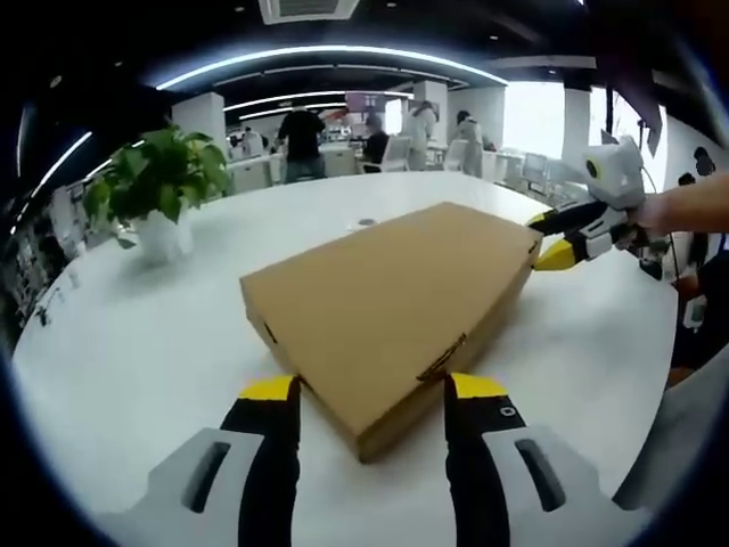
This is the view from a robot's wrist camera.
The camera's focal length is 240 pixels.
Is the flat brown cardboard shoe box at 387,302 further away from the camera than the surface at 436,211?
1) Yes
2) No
2
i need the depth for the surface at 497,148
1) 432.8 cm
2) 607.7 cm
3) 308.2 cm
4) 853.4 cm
1
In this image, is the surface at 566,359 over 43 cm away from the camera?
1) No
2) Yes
1
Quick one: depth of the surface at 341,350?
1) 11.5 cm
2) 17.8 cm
1
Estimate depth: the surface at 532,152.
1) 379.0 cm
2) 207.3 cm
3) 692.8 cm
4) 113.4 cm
1
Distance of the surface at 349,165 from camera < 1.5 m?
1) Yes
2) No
2
